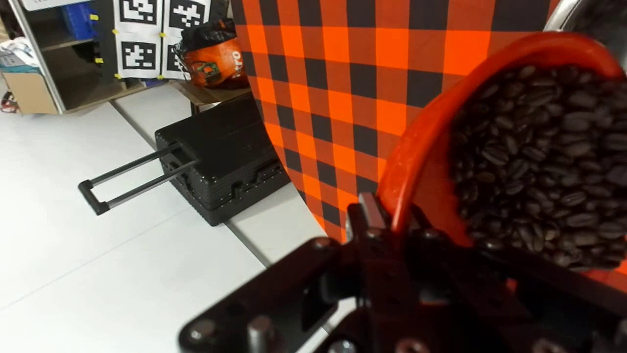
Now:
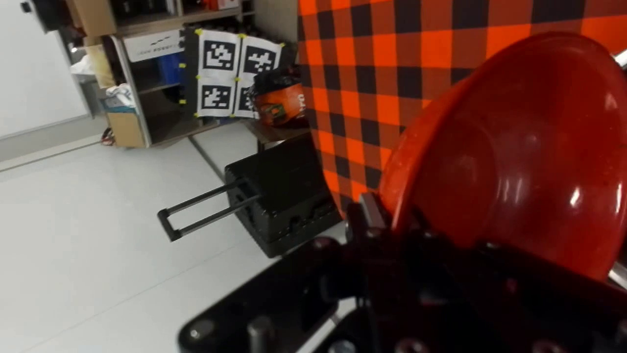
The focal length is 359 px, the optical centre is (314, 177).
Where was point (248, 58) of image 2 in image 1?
[172, 10]
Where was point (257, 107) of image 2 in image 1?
[187, 66]
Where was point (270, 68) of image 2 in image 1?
[199, 23]
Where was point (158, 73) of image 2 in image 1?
[65, 26]
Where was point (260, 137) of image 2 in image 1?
[193, 99]
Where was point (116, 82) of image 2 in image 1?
[10, 35]
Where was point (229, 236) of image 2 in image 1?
[165, 205]
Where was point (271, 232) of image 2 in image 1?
[212, 199]
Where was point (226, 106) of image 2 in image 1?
[152, 66]
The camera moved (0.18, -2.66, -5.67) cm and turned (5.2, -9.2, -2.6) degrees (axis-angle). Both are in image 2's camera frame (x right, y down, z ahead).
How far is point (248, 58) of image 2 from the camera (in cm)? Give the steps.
Match in image 1: (172, 10)
Lens distortion: small
Without the rotation = (172, 10) rotated by (-5.2, 9.2, 2.6) degrees = (245, 50)
Shift in y = 50 - 58 = -8 px, too small to triangulate
Estimated depth ≈ 187.4 cm
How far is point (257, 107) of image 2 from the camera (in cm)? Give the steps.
Match in image 1: (187, 66)
Lens distortion: small
Without the rotation = (187, 66) rotated by (-5.2, 9.2, 2.6) degrees = (255, 101)
Shift in y = 101 - 107 = -6 px, too small to triangulate
Estimated depth ≈ 190.2 cm
